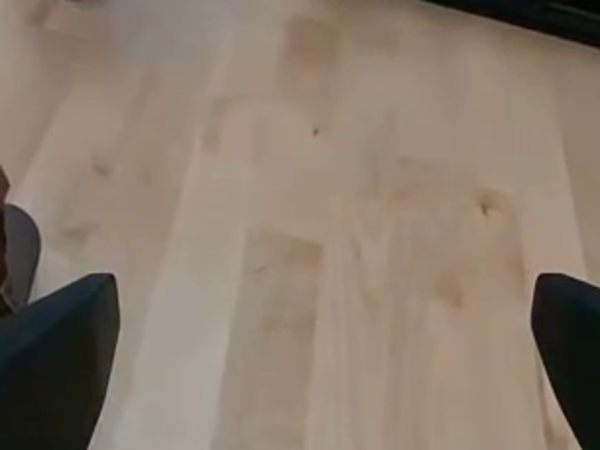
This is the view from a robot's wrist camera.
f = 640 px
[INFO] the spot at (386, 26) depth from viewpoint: 21.4 inches.
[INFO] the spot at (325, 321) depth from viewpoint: 14.9 inches.
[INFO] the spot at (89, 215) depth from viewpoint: 14.7 inches.
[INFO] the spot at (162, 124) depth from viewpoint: 16.8 inches.
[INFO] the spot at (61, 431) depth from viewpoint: 3.3 inches.
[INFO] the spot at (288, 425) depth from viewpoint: 13.4 inches.
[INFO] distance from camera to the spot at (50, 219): 14.4 inches.
